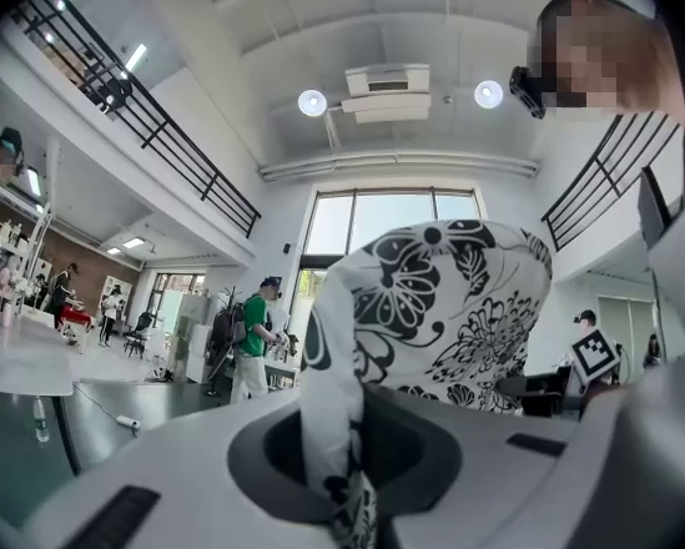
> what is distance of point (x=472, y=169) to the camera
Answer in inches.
About 134 in
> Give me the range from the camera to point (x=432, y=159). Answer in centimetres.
About 339 cm
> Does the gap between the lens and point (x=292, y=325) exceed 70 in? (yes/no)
Yes
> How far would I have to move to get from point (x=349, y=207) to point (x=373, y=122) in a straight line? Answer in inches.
About 84 in
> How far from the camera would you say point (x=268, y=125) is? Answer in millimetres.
About 3909 mm
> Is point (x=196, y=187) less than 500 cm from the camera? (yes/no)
Yes
